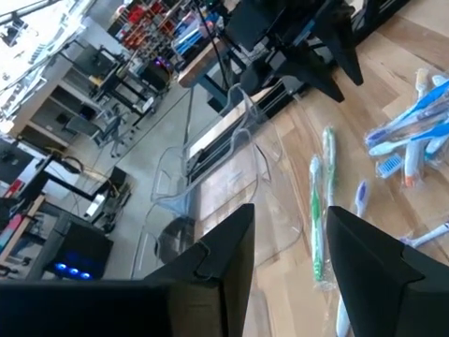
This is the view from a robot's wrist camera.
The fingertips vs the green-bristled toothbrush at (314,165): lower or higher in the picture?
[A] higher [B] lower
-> [B] lower
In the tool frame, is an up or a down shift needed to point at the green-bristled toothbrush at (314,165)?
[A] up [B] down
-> [B] down
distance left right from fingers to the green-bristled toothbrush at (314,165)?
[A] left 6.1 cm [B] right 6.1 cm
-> [B] right 6.1 cm
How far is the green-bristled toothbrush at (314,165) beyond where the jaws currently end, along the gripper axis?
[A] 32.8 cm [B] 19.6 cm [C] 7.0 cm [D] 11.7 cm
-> [A] 32.8 cm
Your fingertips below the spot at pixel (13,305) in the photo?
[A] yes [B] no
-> [B] no
